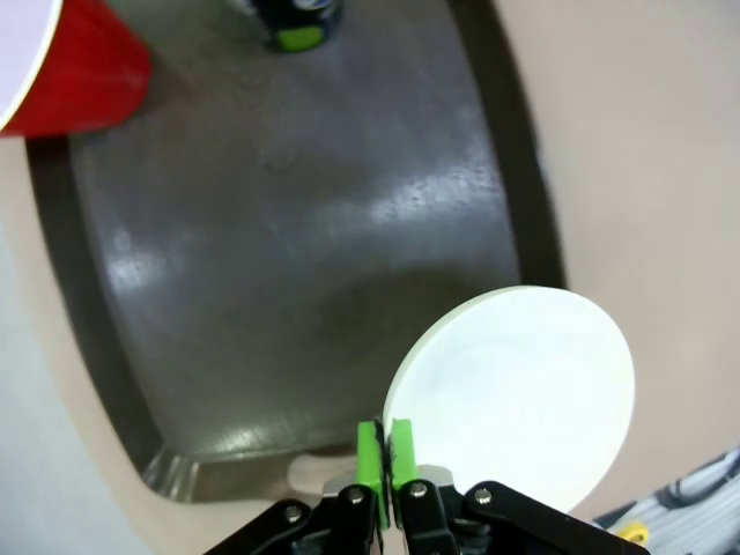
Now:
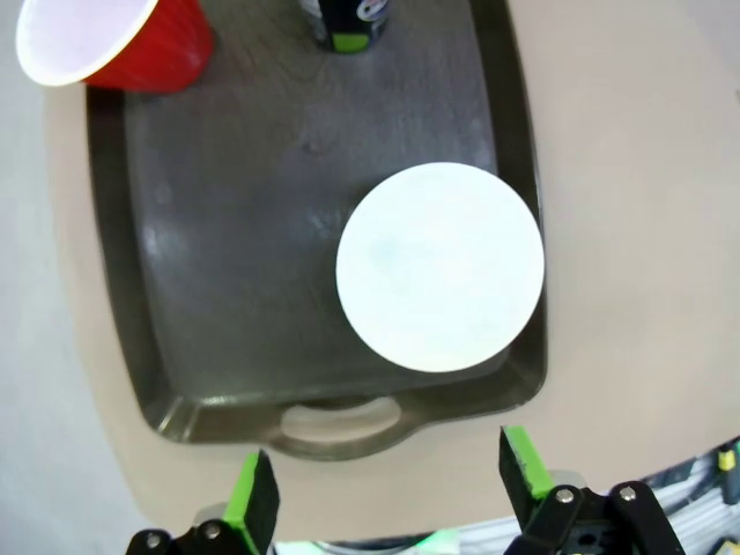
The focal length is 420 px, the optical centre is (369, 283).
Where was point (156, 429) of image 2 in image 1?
[156, 490]
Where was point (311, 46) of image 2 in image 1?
[259, 49]
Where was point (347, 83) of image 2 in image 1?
[306, 84]
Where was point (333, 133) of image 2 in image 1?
[297, 144]
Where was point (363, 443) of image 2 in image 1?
hidden
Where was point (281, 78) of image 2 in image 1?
[230, 89]
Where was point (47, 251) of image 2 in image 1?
[19, 313]
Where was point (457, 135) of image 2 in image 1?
[442, 127]
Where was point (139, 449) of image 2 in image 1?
[145, 507]
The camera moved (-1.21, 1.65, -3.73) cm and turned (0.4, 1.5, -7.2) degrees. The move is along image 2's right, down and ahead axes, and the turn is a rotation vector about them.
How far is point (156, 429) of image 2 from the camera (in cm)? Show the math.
In image 1: (156, 490)
Lens distortion: too large to triangulate
Estimated depth ≈ 26.5 cm
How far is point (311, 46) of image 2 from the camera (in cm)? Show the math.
In image 1: (259, 49)
Lens distortion: too large to triangulate
Estimated depth ≈ 24.0 cm
